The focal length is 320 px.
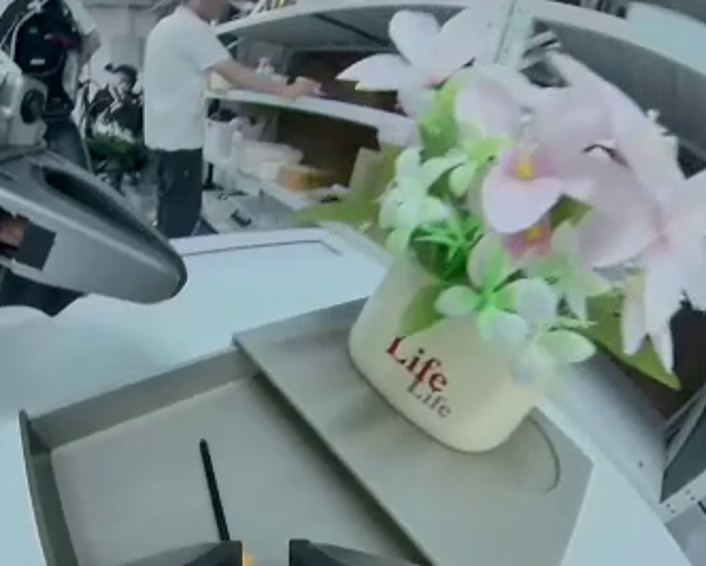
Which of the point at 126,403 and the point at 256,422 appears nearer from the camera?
the point at 126,403

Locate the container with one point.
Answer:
[39,488]

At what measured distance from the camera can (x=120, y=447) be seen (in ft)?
0.462

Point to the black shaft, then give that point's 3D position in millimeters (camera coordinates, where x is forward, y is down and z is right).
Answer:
[213,488], at (143, 113, -75)

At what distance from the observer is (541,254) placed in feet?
0.368

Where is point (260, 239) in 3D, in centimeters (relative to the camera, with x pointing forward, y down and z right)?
(48.9, -7.0, -13.6)

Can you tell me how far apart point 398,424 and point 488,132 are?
0.148m

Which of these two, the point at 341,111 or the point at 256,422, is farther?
the point at 341,111

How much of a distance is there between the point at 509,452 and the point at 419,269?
0.133 m

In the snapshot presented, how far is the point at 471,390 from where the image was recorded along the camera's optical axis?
6.36 inches

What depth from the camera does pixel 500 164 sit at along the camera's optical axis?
107 mm

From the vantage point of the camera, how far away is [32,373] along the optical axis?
0.162 m

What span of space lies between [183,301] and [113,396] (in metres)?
0.168

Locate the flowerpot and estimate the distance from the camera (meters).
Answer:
[454, 381], 0.165 meters

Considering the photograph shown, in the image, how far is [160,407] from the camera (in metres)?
0.176

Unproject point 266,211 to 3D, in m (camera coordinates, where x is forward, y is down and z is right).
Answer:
(1.895, -0.430, -0.482)

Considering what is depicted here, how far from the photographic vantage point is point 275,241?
1.627ft

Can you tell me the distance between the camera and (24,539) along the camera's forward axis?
0.072 meters

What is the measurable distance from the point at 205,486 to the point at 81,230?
0.149 meters

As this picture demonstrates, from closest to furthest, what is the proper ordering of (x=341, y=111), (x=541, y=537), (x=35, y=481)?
(x=35, y=481) → (x=541, y=537) → (x=341, y=111)
